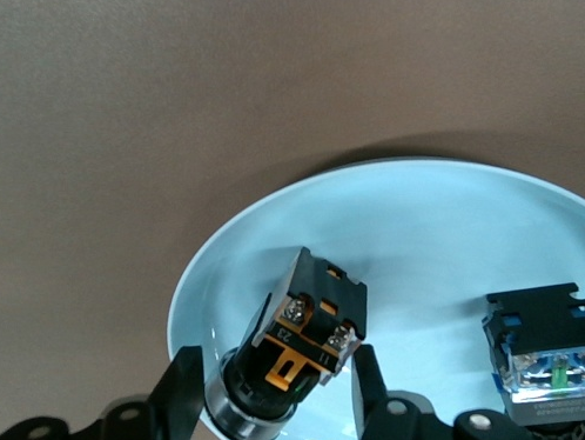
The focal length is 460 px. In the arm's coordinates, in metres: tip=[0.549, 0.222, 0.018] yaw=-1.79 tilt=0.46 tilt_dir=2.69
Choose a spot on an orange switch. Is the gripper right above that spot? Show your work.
Orange switch: at (290, 354)
Going straight down, the gripper lands at: (278, 368)
Offset right in the picture ≈ 0.006 m
Offset up in the picture ≈ 0.019 m
Picture right, in the arm's axes = (cos(yaw), sin(yaw)) = (cos(-1.79), sin(-1.79)) = (-0.217, -0.976)
Picture up, in the arm's axes = (-sin(yaw), cos(yaw)) = (0.976, -0.217)
Move = offset right · picture right + offset up · picture up = 0.006 · (-0.217, -0.976) + 0.019 · (0.976, -0.217) = (0.017, -0.010) m
Target = tip + move = (0.549, 0.222) + (0.017, -0.010) = (0.566, 0.212) m
Length of the move = √(0.017² + (-0.010)²) = 0.01972 m
Lined up (within 0.02 m)? 0.01972 < 0.02, so yes
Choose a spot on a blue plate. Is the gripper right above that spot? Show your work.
Blue plate: at (421, 226)
Going straight down, the gripper lands at: (278, 368)
Offset right in the picture ≈ 0.048 m
Offset up in the picture ≈ 0.045 m
Picture right, in the arm's axes = (cos(yaw), sin(yaw)) = (cos(-1.79), sin(-1.79)) = (-0.217, -0.976)
Picture up, in the arm's axes = (-sin(yaw), cos(yaw)) = (0.976, -0.217)
Move = offset right · picture right + offset up · picture up = 0.048 · (-0.217, -0.976) + 0.045 · (0.976, -0.217) = (0.034, -0.057) m
Target = tip + move = (0.549, 0.222) + (0.034, -0.057) = (0.583, 0.165) m
Length of the move = √(0.034² + (-0.057)²) = 0.066 m
Lined up (within 0.02 m)? 0.066 ≥ 0.02, so no
